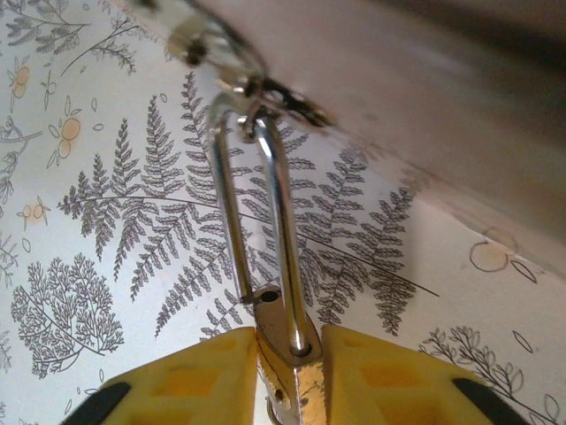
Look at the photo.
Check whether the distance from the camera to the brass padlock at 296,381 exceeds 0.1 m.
no
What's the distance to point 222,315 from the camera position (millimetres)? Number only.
119
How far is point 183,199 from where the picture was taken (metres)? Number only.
0.131
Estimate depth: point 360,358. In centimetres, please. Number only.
7.2
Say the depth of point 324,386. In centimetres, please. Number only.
8.0
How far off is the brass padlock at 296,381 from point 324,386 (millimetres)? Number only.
8
